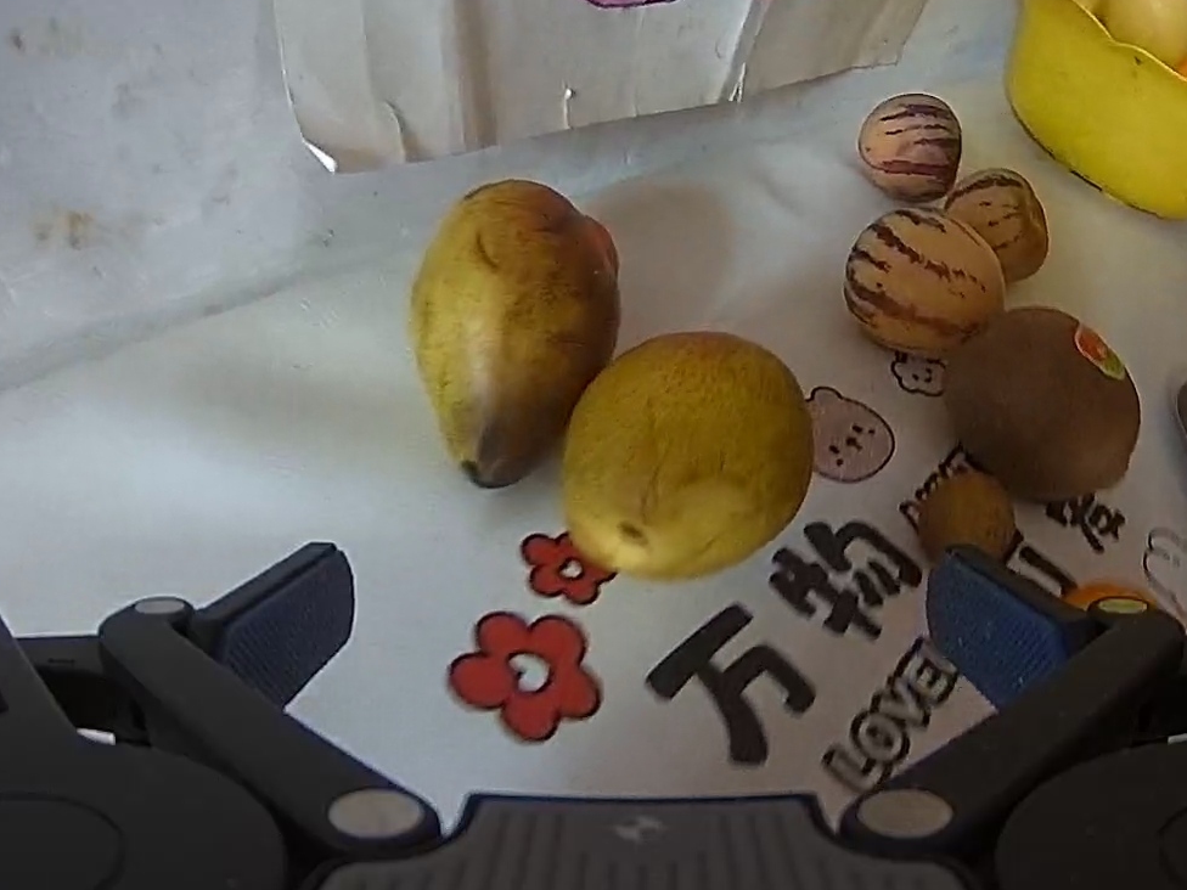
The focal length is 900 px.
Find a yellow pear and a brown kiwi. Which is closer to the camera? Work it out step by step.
Yellow pear: pixel (512, 310), depth ≈ 19.7 cm
Brown kiwi: pixel (1040, 399), depth ≈ 23.6 cm
Comparison: 19.7 < 23.6
Closer to the camera: yellow pear
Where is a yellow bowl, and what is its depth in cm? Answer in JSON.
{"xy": [1175, 146], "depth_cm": 41.6}
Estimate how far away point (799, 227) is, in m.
0.34
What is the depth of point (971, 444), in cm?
25.2
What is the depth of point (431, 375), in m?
0.20
